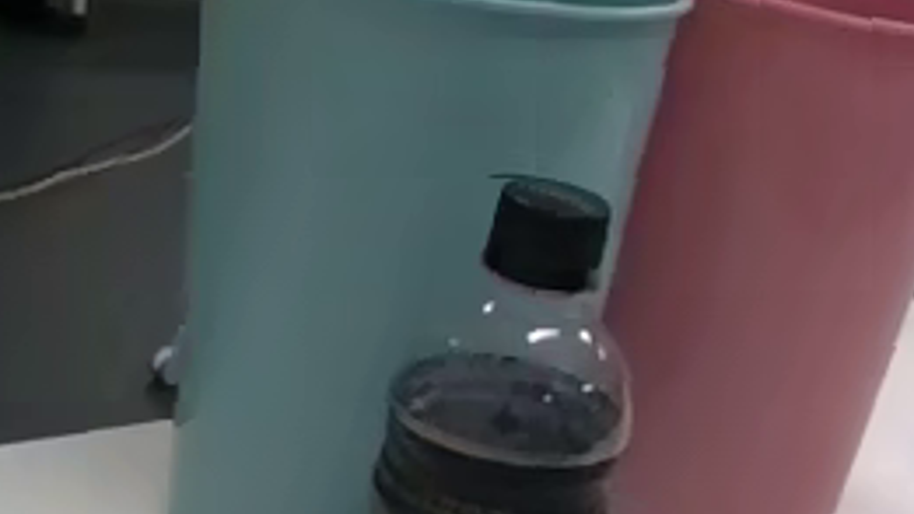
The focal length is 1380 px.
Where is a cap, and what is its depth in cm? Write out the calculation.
Pixel: (541, 236)
Edges: (496, 223), (604, 250)
Size in the image = √((604 − 496)² + (250 − 223)²) = 111 px
Actual size ≈ 2.9 cm
Depth = focal length × actual size ÷ size in the image = 1380 × 2.9 ÷ 111 = 36.1 cm
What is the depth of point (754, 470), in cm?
56.1
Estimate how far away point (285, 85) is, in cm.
41.1
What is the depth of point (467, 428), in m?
0.363
